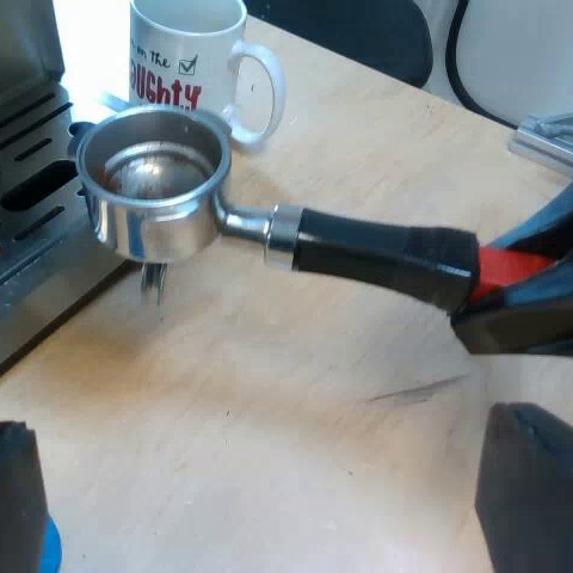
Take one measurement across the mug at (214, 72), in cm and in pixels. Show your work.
Physical size: about 10.9 cm
Endpoints: (130, 72), (282, 72)
Apparent size = 282 - 130 = 152 px
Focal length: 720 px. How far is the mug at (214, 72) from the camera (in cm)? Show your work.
Depth = focal length * physical size / apparent size = 720 * 10.9 / 152 = 51.6 cm
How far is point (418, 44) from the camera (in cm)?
109.5
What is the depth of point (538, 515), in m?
0.099
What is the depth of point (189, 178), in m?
0.309
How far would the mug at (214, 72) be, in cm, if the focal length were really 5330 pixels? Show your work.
Depth = focal length * physical size / apparent size = 5330 * 10.9 / 152 = 382.2 cm
